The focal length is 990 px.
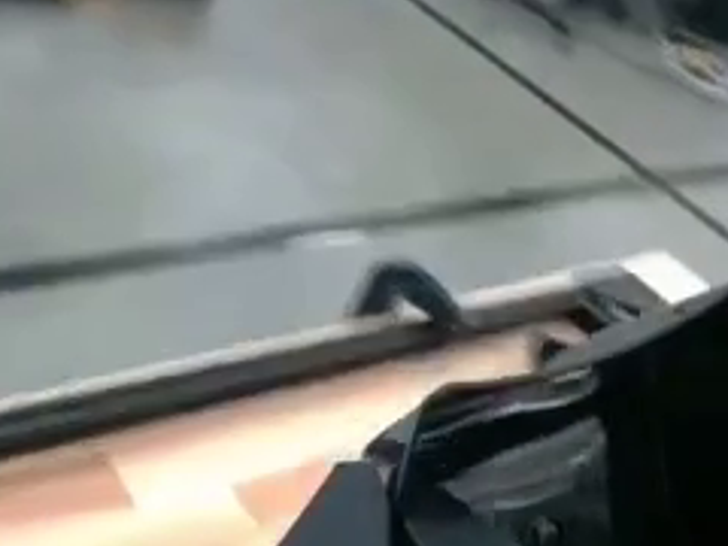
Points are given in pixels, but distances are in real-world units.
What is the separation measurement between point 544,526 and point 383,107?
3085 millimetres

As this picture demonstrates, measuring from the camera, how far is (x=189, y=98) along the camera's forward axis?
2.83m

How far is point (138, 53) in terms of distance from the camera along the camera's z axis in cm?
296.3

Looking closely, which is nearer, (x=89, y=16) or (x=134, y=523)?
(x=134, y=523)

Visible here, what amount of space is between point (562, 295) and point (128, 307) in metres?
1.39

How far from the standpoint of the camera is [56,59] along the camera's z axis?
9.097 ft

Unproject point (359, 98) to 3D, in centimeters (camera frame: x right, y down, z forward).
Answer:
(-2.1, -54.9, 317.4)

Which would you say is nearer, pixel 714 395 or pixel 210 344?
pixel 714 395

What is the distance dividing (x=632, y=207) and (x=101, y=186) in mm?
1653

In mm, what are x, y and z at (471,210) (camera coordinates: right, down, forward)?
(295, -169, 2791)

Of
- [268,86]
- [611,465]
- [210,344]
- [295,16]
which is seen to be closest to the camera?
[611,465]

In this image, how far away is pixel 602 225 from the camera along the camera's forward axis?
2.96 m

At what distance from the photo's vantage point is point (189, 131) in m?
2.67

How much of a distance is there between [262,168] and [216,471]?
214.6 cm

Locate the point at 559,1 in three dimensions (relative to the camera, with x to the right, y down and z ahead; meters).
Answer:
(0.840, -1.172, 4.411)

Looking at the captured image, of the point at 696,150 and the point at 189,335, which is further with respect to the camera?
the point at 696,150

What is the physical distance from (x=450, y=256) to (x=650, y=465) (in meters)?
2.41

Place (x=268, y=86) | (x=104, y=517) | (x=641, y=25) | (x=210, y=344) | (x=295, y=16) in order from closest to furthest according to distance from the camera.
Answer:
(x=104, y=517) < (x=210, y=344) < (x=268, y=86) < (x=295, y=16) < (x=641, y=25)

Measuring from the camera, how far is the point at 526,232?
2.78 m

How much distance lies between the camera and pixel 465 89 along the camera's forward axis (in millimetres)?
3481

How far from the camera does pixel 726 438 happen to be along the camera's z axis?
14.4 cm

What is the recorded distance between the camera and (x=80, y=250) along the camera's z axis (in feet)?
6.90

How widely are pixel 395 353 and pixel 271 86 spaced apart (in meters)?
2.49
